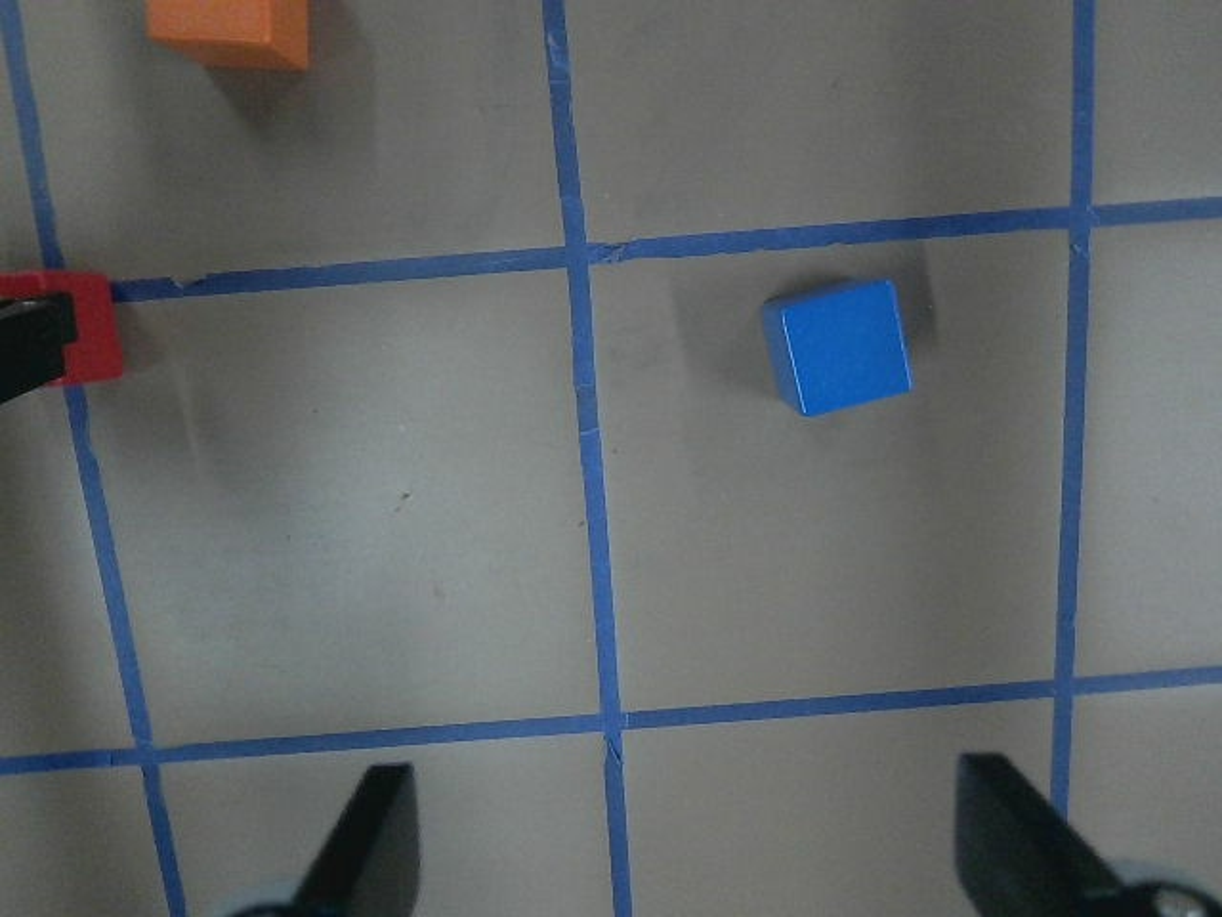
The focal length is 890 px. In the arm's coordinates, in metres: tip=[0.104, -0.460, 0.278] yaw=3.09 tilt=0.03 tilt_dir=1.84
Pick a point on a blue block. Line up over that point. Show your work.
Blue block: at (835, 348)
Spot straight below the gripper: (635, 496)
Gap right in the picture ≈ 0.084 m
Gap up in the picture ≈ 0.072 m
Picture right, in the arm's axes = (cos(yaw), sin(yaw)) = (cos(3.09), sin(3.09)) = (-0.999, 0.052)
Picture up, in the arm's axes = (-sin(yaw), cos(yaw)) = (-0.052, -0.999)
Move = gap right · picture right + gap up · picture up = 0.084 · (-0.999, 0.052) + 0.072 · (-0.052, -0.999) = (-0.088, -0.068) m
Goal = tip + move = (0.104, -0.460) + (-0.088, -0.068) = (0.016, -0.528) m
Length of the move = √((-0.088)² + (-0.068)²) = 0.111 m
Lined up to begin with (within 0.02 m)? 0.111 ≥ 0.02, so no
